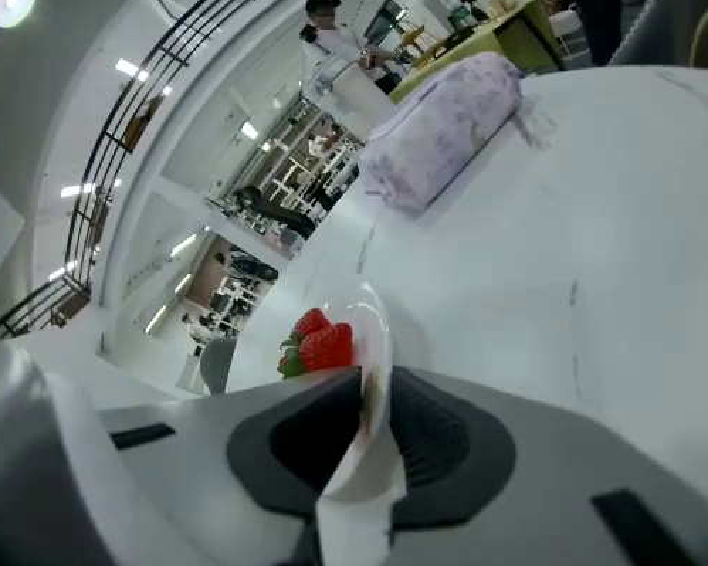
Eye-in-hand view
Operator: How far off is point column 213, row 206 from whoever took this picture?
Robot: Maybe 2456mm.
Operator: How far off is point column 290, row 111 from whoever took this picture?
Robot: Maybe 2385mm.
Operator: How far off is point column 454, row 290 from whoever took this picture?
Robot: Maybe 136mm.
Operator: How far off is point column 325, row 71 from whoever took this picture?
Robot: Maybe 229mm.
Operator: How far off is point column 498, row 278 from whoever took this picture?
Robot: Maybe 113mm.
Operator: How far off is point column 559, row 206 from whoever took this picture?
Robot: Maybe 93mm.
